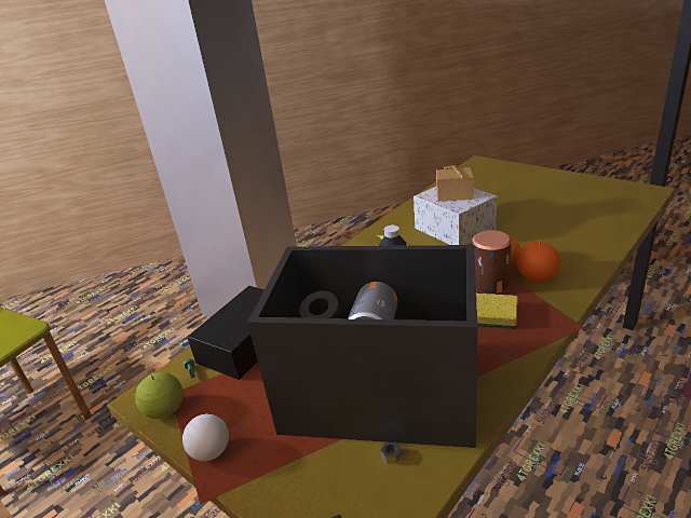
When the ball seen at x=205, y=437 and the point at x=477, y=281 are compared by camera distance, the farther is the point at x=477, y=281.
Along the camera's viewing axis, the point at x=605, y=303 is 244cm out.
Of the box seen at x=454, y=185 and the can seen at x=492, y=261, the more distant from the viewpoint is the box.
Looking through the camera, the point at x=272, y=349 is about 75cm away.
